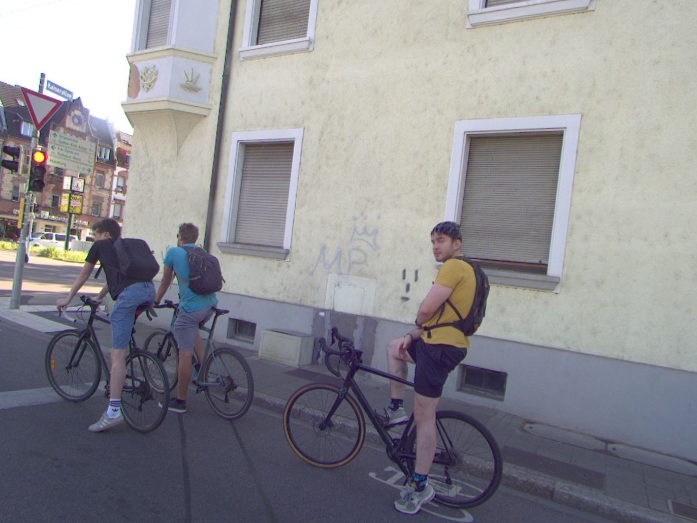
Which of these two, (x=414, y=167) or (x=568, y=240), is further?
(x=414, y=167)

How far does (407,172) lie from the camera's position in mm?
7256

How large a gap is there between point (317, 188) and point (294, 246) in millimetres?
959

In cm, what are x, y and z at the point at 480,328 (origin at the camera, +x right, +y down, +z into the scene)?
(91, 45, 351)

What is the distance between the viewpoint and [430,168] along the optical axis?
7107 mm

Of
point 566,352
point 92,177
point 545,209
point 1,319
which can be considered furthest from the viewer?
point 92,177

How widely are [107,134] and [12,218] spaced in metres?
18.3

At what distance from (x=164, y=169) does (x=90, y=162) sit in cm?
242

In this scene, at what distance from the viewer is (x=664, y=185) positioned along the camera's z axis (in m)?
5.85

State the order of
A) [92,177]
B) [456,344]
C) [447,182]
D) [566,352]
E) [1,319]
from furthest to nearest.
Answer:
[92,177] → [1,319] → [447,182] → [566,352] → [456,344]

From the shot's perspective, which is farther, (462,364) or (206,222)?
(206,222)

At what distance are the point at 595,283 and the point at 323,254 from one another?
3.72m

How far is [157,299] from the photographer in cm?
438

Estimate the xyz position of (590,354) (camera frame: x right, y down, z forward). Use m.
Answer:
(2.83, 1.05, 6.04)

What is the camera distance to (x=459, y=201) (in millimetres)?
6899

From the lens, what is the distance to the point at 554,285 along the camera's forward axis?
6.17 metres

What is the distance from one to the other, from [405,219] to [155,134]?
215 inches

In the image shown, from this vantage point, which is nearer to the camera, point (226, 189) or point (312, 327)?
point (312, 327)

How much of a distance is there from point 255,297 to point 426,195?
3.29m

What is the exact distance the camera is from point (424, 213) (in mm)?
7097

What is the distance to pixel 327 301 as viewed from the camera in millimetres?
7717

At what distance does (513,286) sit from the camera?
6392 millimetres

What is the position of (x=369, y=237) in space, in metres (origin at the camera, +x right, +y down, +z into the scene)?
(0.30, -0.35, 7.48)
